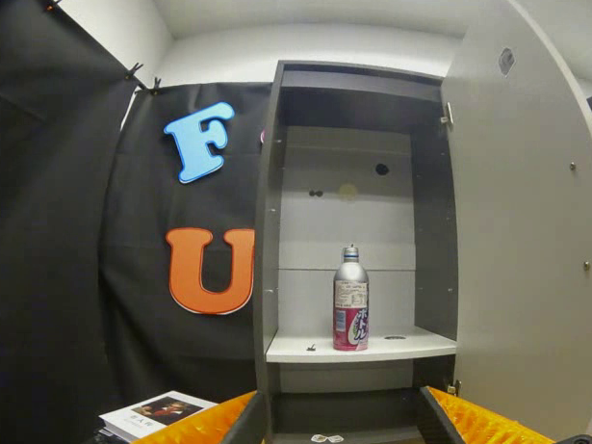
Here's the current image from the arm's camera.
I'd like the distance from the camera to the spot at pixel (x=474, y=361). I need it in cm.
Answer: 38.1
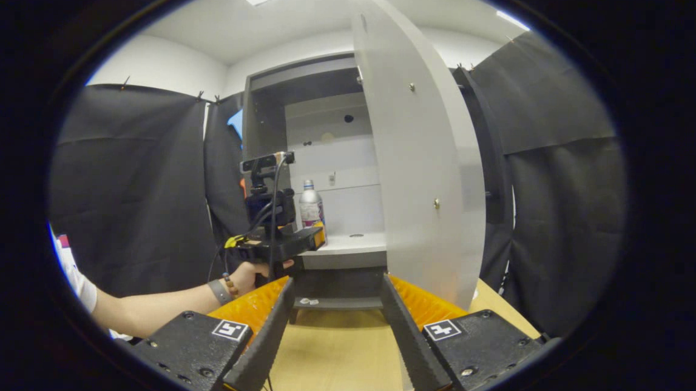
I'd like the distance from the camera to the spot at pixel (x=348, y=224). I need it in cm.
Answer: 65.8
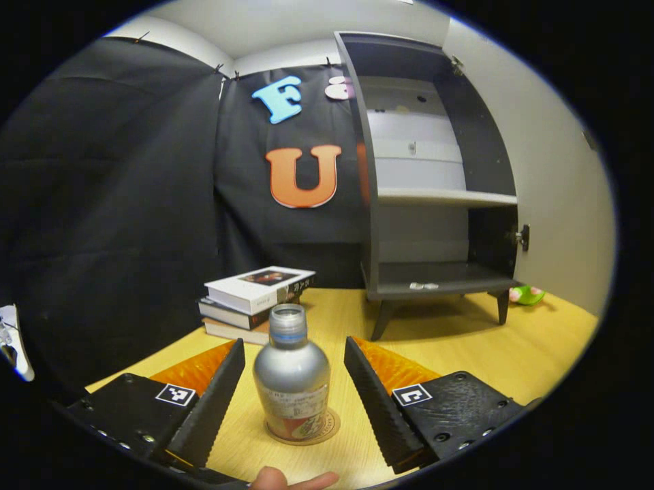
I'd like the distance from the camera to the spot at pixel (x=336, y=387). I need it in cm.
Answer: 27.3
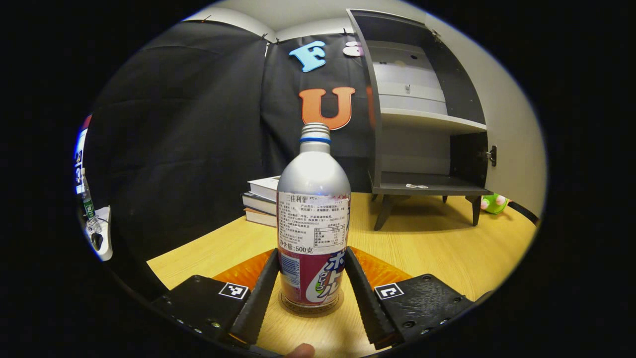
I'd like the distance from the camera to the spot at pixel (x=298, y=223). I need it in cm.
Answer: 10.1
